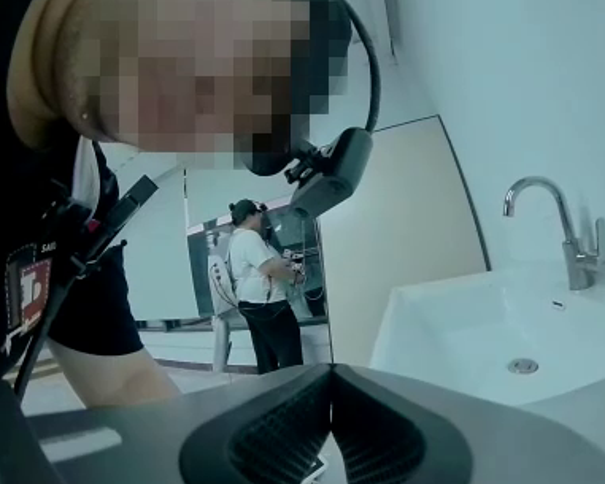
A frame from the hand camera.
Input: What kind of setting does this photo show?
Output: It shows an indoor room with pale walls and a white washbasin.
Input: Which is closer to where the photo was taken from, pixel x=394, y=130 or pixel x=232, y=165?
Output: Pixel x=394, y=130 is closer to the camera.
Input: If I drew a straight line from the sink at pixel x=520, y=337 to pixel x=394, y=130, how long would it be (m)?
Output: 1.37 m
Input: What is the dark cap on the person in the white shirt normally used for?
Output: A cap is normally worn to cover the head and shade it from the sun.
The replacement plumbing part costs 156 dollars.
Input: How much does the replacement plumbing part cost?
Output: The replacement plumbing part costs 156 dollars.
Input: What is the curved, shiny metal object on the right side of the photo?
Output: A faucet
